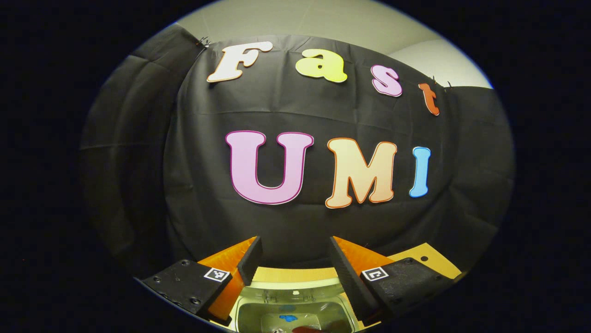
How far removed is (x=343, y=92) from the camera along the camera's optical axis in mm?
494

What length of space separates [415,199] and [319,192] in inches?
20.95

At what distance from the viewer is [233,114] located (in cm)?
45.5

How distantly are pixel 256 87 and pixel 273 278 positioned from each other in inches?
33.11

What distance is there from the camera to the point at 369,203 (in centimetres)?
52.7

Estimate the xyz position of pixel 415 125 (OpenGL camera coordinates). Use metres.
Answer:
(0.598, 0.240, -0.511)

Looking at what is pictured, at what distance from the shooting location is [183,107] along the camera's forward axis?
16.96 inches

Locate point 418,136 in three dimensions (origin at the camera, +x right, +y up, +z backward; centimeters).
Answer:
(60.9, 17.9, -51.4)

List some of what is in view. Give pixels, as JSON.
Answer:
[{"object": "open green garbage bin", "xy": [295, 295]}]

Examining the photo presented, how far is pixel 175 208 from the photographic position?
46.7 centimetres

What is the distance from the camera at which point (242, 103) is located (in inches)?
17.92

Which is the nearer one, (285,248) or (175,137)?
(175,137)

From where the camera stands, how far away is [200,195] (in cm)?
48.9

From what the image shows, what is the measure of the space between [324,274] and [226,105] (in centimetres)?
84.8

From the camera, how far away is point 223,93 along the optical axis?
0.445m

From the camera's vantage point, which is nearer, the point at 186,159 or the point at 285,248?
the point at 186,159

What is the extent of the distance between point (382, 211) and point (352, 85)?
636 mm
